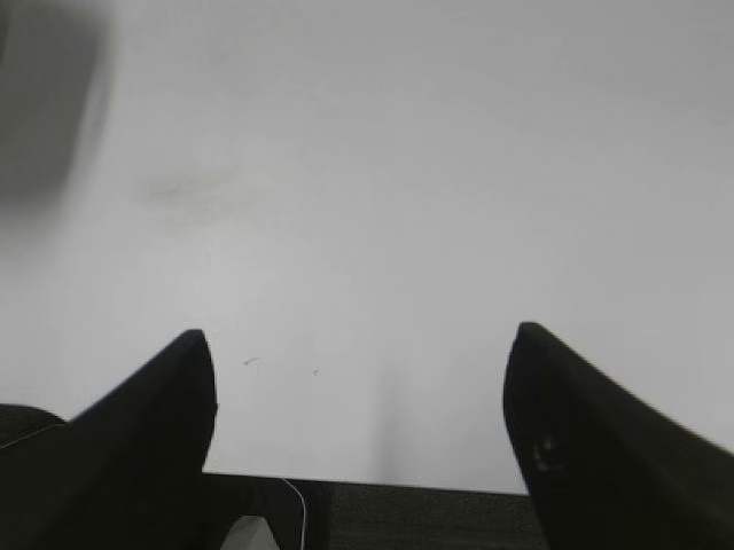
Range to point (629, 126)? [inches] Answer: 11.8 in or so.
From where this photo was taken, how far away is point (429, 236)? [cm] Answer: Its depth is about 28.5 cm.
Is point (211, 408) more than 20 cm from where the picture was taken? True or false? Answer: False
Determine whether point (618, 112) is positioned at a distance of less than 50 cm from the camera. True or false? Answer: True
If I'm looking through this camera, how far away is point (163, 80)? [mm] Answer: The camera is 298 mm from point (163, 80).
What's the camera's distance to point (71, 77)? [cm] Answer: Point (71, 77) sits about 29.7 cm away.
